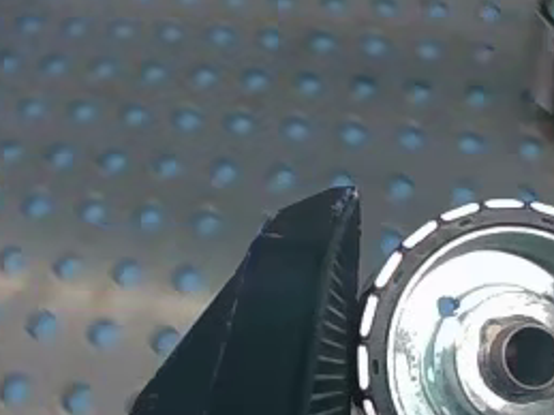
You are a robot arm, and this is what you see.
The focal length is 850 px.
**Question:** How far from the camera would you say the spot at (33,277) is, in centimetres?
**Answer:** 23.5 cm

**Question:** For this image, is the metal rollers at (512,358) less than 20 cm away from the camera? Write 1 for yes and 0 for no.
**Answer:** 1

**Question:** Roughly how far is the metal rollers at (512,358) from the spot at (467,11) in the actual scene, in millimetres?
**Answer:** 187 mm

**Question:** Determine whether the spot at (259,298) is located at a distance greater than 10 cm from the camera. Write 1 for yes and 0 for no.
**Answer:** 0

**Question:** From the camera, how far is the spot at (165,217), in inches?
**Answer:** 9.3 in

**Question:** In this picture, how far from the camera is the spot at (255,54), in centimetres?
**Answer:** 26.5 cm

